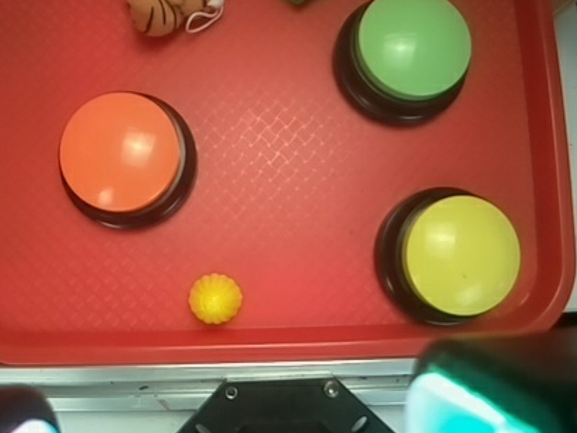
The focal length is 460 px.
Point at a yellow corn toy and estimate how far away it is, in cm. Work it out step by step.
Location: (217, 299)
Edge pixels: (196, 318), (234, 280)
Span in the image = √((234 - 196)² + (318 - 280)²) = 54 px
Actual span ≈ 3.3 cm
Depth = focal length · actual span / span in the image = 460 · 3.3 / 54 = 28.1 cm
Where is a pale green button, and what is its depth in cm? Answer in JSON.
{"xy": [413, 42], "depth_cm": 27.4}
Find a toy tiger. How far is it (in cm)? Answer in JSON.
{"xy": [167, 0], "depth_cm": 28.5}
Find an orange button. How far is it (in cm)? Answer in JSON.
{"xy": [121, 153], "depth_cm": 27.3}
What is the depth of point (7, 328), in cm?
29.2
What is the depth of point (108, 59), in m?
0.30
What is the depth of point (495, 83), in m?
0.31
